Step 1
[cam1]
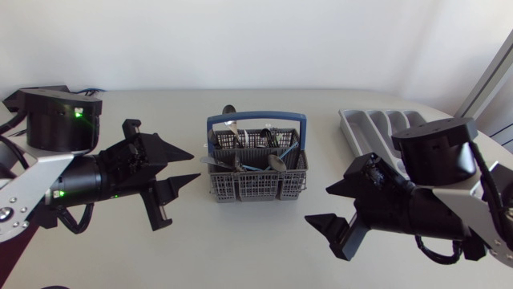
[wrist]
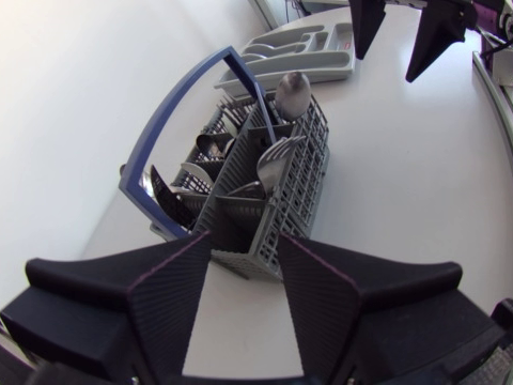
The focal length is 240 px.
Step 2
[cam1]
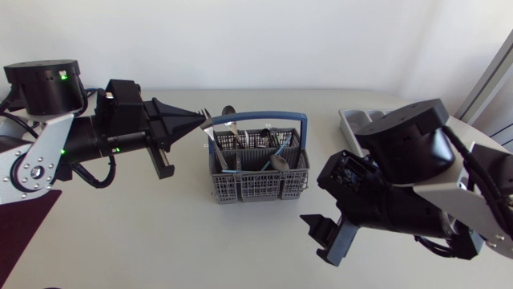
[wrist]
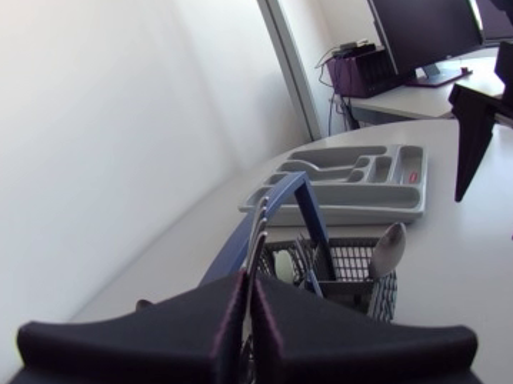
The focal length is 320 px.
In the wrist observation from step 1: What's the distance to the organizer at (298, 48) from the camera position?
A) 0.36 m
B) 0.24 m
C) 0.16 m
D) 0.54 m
D)
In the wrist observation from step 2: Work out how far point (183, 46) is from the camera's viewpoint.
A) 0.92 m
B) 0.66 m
A)
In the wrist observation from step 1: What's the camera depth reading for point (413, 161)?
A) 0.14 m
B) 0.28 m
B)
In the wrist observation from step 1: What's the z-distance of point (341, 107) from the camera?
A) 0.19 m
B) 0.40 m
B)
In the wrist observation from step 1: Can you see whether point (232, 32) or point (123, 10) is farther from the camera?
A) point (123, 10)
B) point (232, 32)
B)
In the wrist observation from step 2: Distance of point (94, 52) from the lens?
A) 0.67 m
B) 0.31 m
A)
